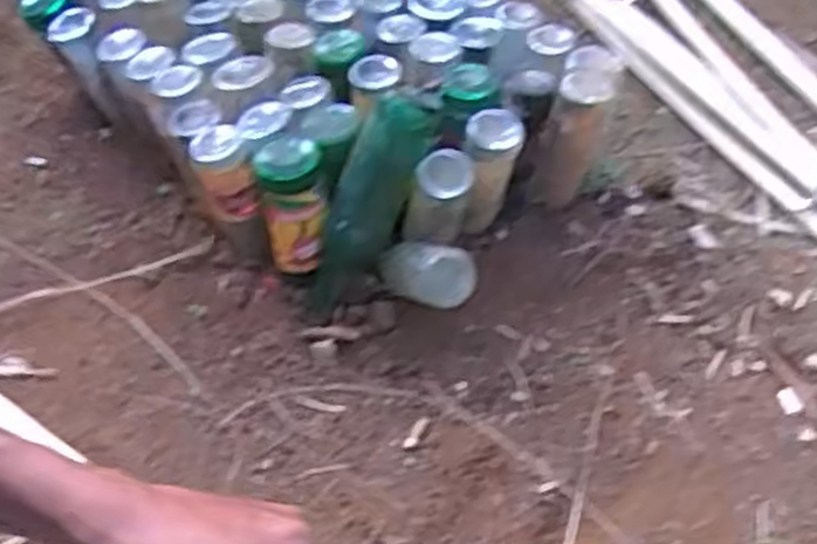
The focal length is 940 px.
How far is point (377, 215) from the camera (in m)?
0.987
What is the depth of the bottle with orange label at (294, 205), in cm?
102.1
